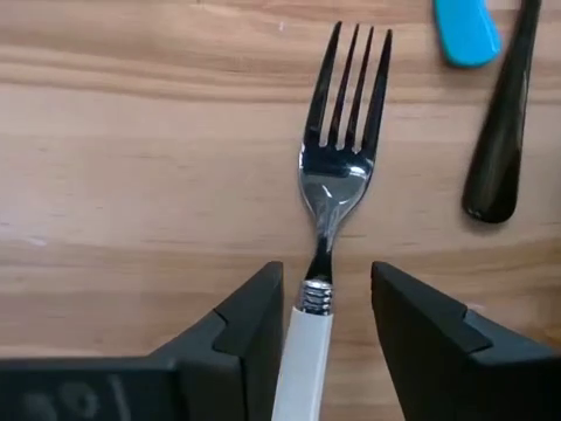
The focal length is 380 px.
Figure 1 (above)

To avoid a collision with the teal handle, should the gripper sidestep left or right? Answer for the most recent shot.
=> Left.
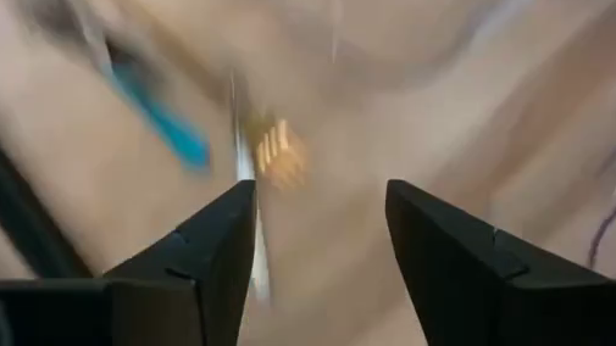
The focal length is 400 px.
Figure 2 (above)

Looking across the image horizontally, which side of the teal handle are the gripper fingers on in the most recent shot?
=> Right.
